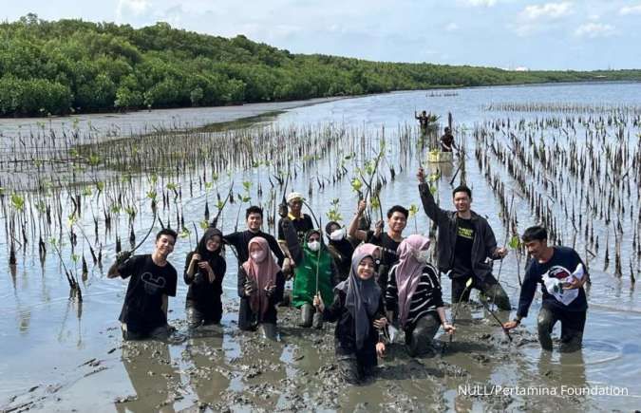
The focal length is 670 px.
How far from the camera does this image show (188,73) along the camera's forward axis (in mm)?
57500

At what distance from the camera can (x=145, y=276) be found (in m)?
6.49

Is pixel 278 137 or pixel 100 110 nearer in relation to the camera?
pixel 278 137

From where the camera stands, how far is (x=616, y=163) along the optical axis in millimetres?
15438

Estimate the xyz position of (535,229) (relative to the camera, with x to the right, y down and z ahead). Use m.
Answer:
(1.88, 0.20, 5.84)

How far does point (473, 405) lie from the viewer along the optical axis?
5.04 meters

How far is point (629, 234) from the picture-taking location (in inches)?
431

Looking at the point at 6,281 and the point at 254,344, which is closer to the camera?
the point at 254,344

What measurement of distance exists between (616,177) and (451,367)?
414 inches

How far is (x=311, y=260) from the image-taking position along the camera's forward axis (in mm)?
6949

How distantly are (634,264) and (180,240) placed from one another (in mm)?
6855

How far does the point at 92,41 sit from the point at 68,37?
4.32m

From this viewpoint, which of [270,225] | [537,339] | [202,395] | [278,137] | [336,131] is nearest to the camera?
[202,395]

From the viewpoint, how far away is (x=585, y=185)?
1540 cm

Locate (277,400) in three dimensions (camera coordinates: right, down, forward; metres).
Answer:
(-0.33, 1.50, 5.18)

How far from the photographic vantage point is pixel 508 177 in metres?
18.0

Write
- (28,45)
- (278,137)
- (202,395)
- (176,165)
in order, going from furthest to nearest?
(28,45)
(278,137)
(176,165)
(202,395)

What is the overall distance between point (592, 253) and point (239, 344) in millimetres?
5477

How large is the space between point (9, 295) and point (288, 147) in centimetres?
1485

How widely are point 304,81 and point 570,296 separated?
74686 mm

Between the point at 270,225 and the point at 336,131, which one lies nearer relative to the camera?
the point at 270,225

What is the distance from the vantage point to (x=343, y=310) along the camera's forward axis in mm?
5637

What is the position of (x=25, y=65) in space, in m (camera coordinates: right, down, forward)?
(-17.36, -8.32, 39.25)
